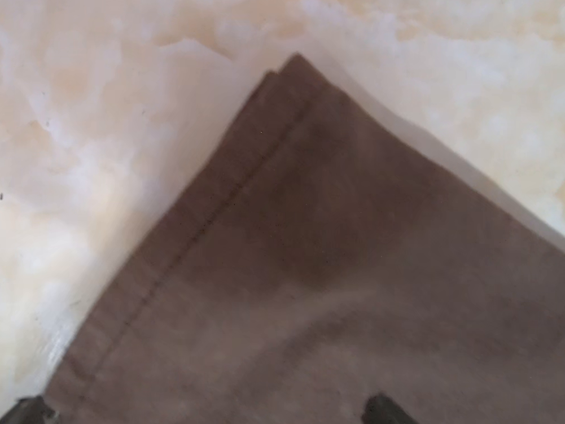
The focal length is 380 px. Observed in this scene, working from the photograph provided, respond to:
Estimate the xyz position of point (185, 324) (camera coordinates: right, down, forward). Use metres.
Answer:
(-0.036, 0.039, 0.135)

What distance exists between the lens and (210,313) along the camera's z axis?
0.136 m

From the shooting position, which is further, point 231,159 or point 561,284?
point 561,284

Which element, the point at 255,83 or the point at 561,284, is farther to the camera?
the point at 561,284

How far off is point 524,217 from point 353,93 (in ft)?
0.232

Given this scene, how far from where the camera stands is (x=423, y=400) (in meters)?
0.151

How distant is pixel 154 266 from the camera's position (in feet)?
0.431

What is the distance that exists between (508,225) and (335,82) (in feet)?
0.243

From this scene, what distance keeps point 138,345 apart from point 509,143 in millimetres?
145

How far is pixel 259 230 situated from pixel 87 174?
6.4 centimetres

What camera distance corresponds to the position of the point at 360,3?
13.3 centimetres

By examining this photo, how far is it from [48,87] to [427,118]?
0.431 feet

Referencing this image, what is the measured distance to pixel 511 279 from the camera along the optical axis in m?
0.151

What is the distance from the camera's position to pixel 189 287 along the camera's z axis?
134 millimetres

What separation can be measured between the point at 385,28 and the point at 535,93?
5.3 centimetres

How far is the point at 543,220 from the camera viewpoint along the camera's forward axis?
0.152 metres

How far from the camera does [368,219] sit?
141 millimetres

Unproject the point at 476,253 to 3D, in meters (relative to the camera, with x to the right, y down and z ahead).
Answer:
(0.063, 0.013, 0.148)

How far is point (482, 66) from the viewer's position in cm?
14.2

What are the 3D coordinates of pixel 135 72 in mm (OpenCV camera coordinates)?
(-51, -46, 124)
